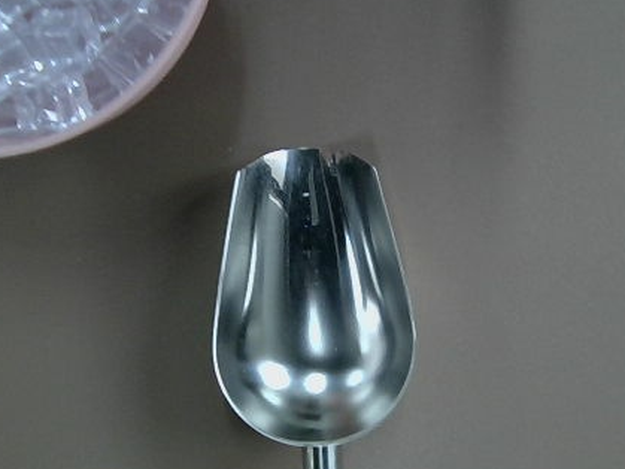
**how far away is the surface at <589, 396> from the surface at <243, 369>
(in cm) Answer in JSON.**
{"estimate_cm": 19.1}

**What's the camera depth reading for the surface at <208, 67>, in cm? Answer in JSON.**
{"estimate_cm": 36.4}

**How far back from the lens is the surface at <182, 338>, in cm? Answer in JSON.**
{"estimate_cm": 37.3}

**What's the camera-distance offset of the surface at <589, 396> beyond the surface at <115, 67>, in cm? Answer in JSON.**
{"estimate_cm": 6.6}

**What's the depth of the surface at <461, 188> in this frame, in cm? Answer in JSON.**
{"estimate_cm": 36.4}

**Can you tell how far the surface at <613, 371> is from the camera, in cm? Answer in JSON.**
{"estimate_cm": 36.8}

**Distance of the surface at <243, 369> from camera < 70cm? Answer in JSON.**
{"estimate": true}

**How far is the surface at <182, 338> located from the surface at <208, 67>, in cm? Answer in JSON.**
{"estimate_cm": 14.3}

